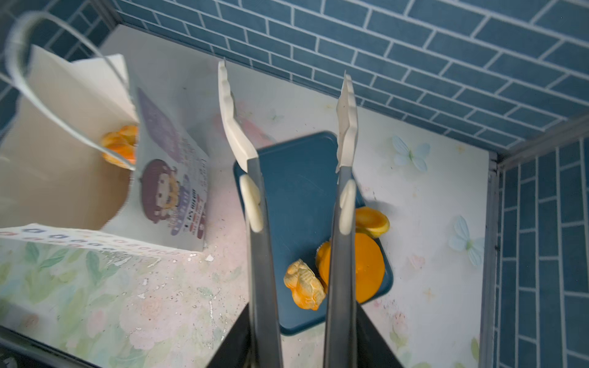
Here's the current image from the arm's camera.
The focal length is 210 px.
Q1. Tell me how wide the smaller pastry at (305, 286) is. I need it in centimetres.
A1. The smaller pastry at (305, 286): about 5.4 cm.

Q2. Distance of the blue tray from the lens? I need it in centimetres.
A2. About 52.3 cm from the camera.

